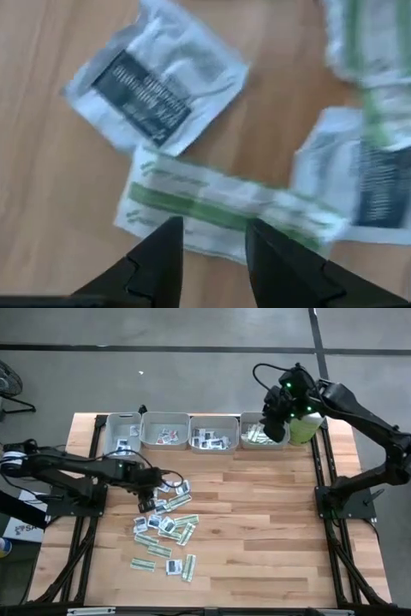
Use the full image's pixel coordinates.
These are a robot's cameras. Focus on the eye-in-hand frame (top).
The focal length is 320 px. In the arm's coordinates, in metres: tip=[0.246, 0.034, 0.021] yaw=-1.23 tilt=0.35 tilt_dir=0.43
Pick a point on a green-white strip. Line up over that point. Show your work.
Green-white strip: at (226, 204)
Where the gripper would land: (214, 230)
Error right in the picture ≈ 0.005 m
Error up in the picture ≈ 0.011 m
Picture right, in the arm's axes = (cos(yaw), sin(yaw)) = (cos(-1.23), sin(-1.23)) = (0.334, -0.942)
Picture up, in the arm's axes = (-sin(yaw), cos(yaw)) = (0.942, 0.334)
Move = error right × picture right + error up × picture up = 0.005 × (0.334, -0.942) + 0.011 × (0.942, 0.334) = (0.012, -0.001) m
Goal = tip + move = (0.246, 0.034) + (0.012, -0.001) = (0.258, 0.033) m
Distance to move = √(0.012² + (-0.001)²) = 0.012 m
Already lined up (within 0.02 m)? 0.012 < 0.02, so yes
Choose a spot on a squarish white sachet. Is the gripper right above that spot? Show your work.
Squarish white sachet: at (155, 76)
Where the gripper would land: (214, 230)
Error right in the picture ≈ -0.022 m
Error up in the picture ≈ 0.060 m
Picture right, in the arm's axes = (cos(yaw), sin(yaw)) = (cos(-1.23), sin(-1.23)) = (0.334, -0.942)
Picture up, in the arm's axes = (-sin(yaw), cos(yaw)) = (0.942, 0.334)
Move = error right × picture right + error up × picture up = -0.022 × (0.334, -0.942) + 0.060 × (0.942, 0.334) = (0.049, 0.041) m
Goal = tip + move = (0.246, 0.034) + (0.049, 0.041) = (0.295, 0.075) m
Distance to move = √(0.049² + 0.041²) = 0.064 m
Lined up (within 0.02 m)? 0.064 ≥ 0.02, so no
